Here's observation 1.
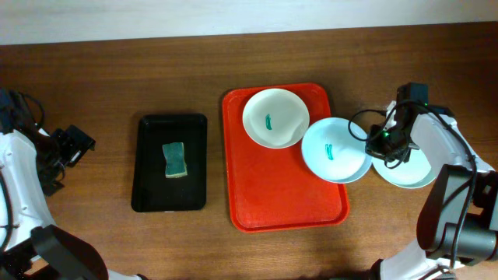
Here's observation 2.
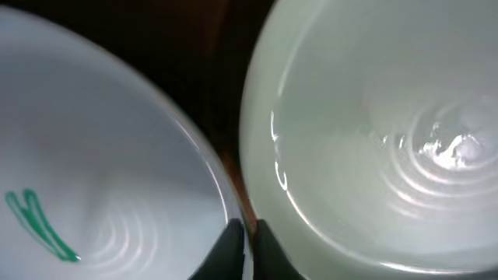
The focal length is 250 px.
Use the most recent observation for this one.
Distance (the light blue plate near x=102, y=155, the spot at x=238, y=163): 2.4 inches.
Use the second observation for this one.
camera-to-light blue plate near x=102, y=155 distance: 4.3 inches.
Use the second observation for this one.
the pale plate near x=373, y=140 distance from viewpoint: 4.3 inches.
